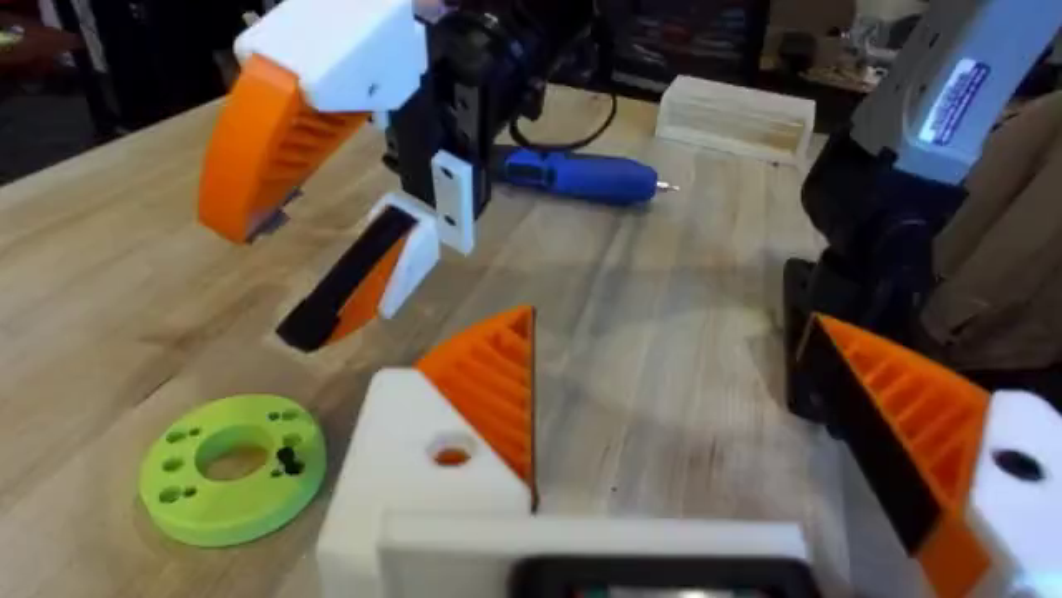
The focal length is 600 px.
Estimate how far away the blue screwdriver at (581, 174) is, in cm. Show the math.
Actual span ≈ 4.2 cm
Edges: (579, 198), (584, 155)
Span in pixels = √((584 - 579)² + (198 - 155)²) = 43 px
Depth = focal length · actual span / span in pixels = 600 · 4.2 / 43 = 58.6 cm
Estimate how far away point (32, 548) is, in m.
0.287
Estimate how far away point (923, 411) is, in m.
0.130
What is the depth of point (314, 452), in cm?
32.3
